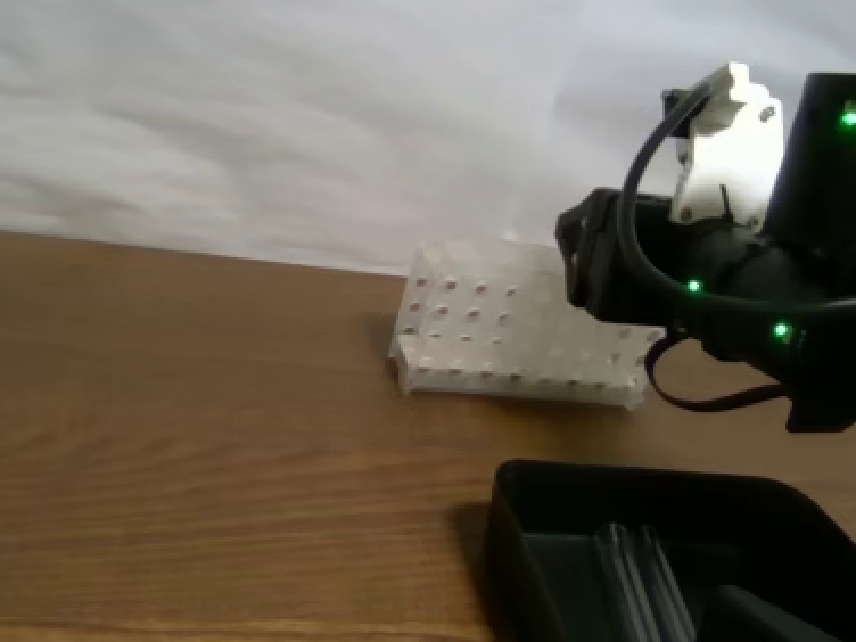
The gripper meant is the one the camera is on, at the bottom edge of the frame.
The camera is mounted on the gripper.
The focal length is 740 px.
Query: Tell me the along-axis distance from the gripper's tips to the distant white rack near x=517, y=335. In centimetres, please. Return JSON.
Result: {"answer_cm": 39.2}
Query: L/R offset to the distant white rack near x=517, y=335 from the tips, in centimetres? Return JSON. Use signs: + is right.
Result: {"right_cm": 10.2}
